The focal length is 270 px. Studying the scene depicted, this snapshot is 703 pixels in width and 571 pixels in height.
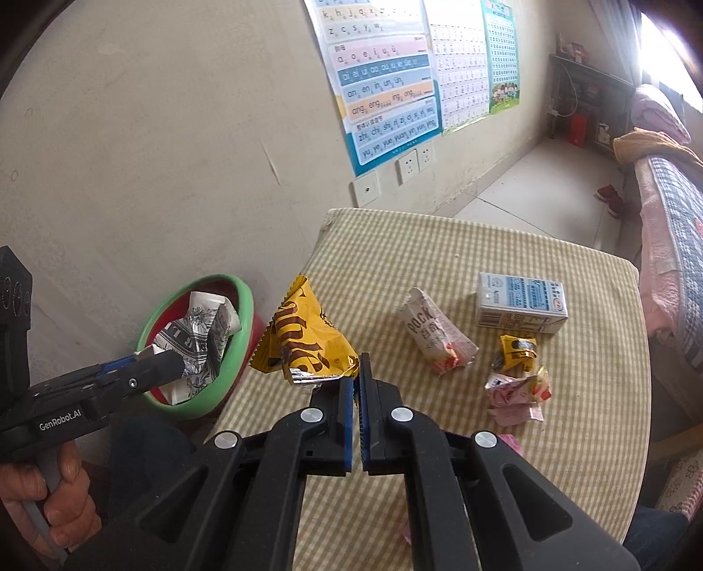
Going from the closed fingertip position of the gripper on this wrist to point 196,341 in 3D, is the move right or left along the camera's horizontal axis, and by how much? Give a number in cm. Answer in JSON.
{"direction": "left", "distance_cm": 9.9}

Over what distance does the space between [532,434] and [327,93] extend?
68.2 centimetres

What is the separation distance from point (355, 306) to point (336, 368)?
0.785ft

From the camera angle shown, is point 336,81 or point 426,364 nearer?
point 426,364

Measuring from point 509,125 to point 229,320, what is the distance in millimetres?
1511

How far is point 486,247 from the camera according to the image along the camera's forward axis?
1.173 feet

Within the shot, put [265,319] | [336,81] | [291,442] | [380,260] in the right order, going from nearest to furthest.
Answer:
1. [291,442]
2. [380,260]
3. [336,81]
4. [265,319]

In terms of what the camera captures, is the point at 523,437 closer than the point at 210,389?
Yes

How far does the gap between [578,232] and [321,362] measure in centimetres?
132.5

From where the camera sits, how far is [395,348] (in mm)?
300

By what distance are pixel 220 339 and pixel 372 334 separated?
0.194m

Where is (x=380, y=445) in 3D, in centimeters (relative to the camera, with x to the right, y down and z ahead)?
(0.8, 4.3, 6.9)

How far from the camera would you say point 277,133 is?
462 mm

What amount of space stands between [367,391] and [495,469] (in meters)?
0.052

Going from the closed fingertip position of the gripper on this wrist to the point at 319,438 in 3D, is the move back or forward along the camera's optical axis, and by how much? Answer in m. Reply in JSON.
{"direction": "back", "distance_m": 0.057}

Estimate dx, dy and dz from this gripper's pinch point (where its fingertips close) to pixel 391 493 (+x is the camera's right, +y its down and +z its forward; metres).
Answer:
(0.037, 0.154, 0.077)

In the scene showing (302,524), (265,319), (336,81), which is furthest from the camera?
(265,319)

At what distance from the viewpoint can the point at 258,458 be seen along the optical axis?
63 millimetres

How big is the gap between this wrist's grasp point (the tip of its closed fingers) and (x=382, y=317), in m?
0.202

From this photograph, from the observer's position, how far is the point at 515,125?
1049 millimetres

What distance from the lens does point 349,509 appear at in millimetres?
203

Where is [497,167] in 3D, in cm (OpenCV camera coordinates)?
(74.5, -65.7, 112.2)

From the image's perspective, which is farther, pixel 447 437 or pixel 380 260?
pixel 380 260

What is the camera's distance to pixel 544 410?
0.695 ft

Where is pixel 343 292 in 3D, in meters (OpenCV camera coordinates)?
(-0.011, -0.005, 0.363)

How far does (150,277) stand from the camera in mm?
445

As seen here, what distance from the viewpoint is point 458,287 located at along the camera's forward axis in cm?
32.7
